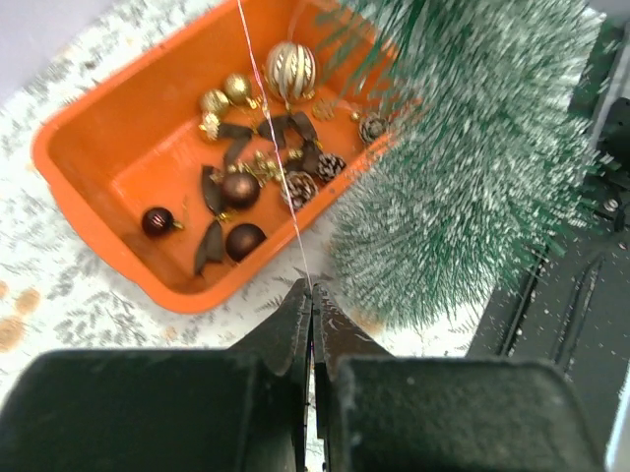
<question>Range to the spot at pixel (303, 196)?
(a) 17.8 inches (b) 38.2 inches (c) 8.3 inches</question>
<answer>a</answer>
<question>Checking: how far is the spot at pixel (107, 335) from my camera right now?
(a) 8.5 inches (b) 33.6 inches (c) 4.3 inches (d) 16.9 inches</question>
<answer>d</answer>
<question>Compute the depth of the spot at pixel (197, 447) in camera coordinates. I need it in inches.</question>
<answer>1.2 inches</answer>
